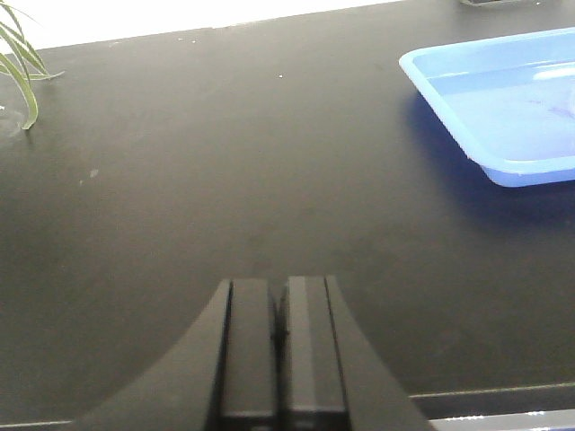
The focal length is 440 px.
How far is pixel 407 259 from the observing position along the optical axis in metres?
0.29

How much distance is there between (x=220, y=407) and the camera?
0.07m

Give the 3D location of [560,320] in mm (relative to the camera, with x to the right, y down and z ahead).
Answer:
(151, 67, 237)

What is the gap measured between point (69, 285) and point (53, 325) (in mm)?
34

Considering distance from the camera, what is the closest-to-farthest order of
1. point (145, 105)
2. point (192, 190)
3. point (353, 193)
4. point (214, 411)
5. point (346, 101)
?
point (214, 411) < point (353, 193) < point (192, 190) < point (346, 101) < point (145, 105)

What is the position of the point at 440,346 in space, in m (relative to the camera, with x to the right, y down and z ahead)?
(0.086, 0.079, 0.234)

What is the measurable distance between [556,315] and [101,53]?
2.339 ft

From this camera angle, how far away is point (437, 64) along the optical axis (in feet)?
1.58

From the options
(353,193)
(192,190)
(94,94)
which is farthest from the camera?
(94,94)

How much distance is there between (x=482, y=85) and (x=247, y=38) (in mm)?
379

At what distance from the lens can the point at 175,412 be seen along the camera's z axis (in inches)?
2.51

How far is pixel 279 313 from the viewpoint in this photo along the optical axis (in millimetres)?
98

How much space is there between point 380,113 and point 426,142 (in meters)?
0.07

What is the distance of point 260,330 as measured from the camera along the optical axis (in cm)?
9.2

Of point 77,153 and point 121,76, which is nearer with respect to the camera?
point 77,153

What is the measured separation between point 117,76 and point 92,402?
511 millimetres

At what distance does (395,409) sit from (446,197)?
0.936 ft

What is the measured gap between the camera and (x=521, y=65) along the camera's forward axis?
492 mm

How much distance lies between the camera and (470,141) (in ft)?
1.07

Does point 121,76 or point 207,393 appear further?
point 121,76

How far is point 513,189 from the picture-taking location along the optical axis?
1.075 ft

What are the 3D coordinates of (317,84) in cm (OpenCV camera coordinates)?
(4.7, -13.3, 53.0)

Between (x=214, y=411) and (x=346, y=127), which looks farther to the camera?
(x=346, y=127)
